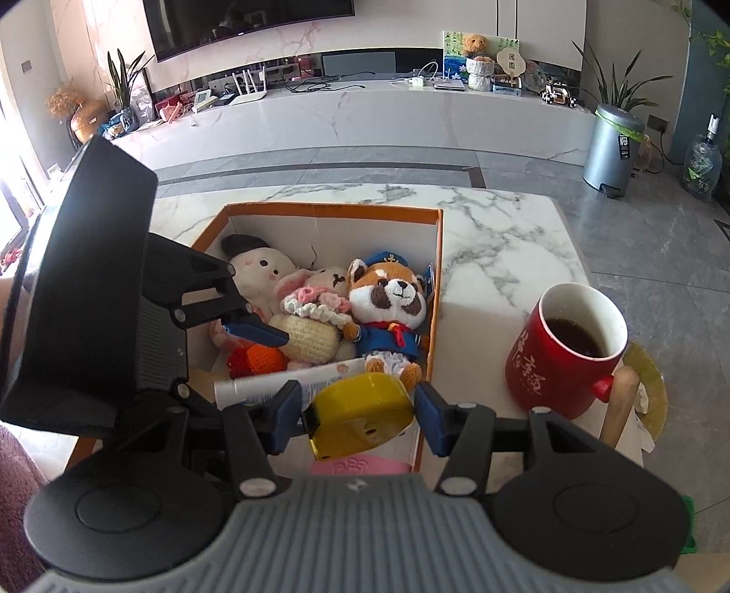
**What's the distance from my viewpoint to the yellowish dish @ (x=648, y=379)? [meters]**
0.447 meters

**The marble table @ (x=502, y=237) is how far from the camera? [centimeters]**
42.7 centimeters

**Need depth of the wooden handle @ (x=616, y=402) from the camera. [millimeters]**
179 millimeters

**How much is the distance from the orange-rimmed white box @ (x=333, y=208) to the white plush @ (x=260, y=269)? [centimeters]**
8.8 centimeters

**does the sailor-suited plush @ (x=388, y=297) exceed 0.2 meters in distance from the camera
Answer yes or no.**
Yes

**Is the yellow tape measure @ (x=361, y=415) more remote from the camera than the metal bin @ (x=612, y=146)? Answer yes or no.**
No

